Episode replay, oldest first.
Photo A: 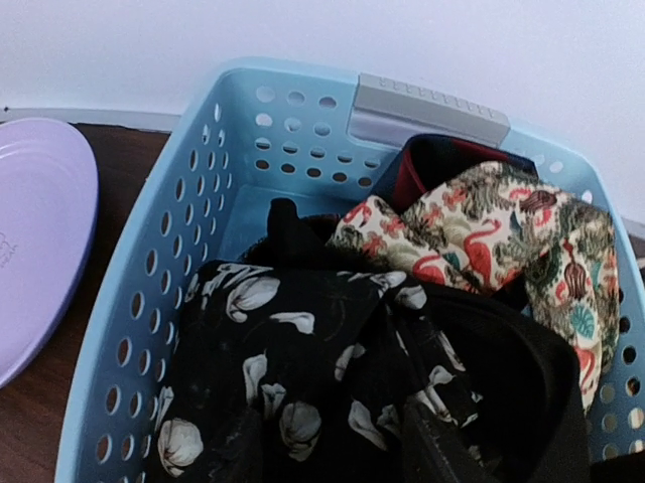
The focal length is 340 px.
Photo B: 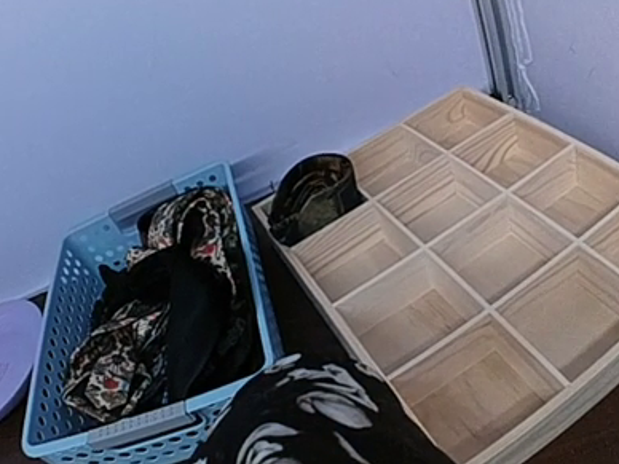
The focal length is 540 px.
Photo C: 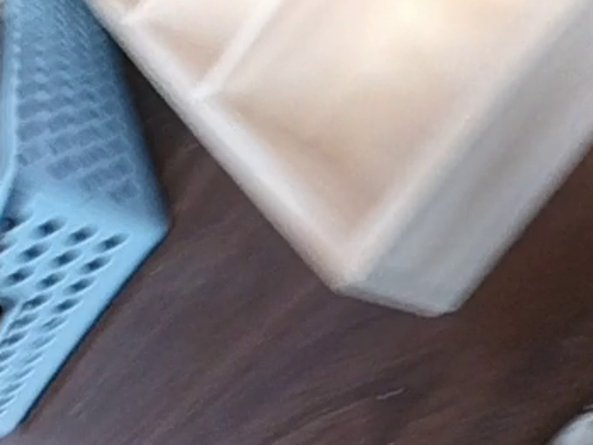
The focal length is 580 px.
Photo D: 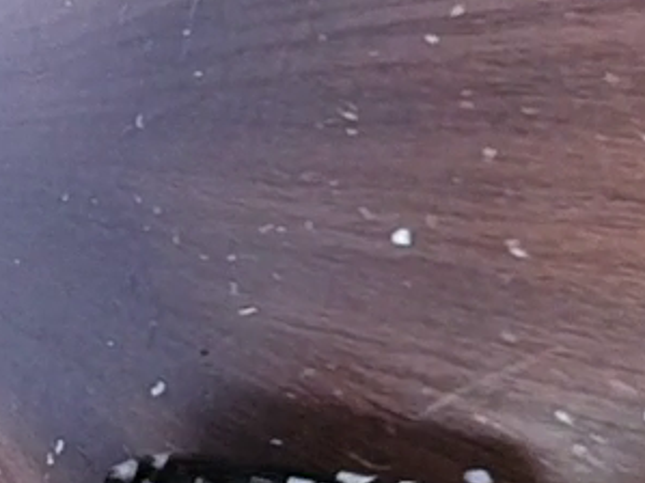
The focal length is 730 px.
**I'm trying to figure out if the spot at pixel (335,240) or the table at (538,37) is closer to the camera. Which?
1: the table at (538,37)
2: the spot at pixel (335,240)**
1

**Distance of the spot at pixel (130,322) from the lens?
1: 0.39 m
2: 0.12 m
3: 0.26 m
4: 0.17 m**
4

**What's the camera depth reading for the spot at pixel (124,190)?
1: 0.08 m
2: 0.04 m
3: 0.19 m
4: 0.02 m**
3

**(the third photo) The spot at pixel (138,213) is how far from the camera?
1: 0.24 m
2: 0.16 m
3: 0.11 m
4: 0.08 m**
1

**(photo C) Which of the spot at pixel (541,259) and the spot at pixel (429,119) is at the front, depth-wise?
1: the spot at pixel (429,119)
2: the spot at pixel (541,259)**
2

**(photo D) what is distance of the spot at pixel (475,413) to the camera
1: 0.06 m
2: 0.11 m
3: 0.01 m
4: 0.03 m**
2

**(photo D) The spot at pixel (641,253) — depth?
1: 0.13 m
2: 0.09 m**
2

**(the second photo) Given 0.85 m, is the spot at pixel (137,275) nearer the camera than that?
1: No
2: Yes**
2

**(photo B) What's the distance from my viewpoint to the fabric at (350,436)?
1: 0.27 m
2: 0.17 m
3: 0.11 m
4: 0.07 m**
3

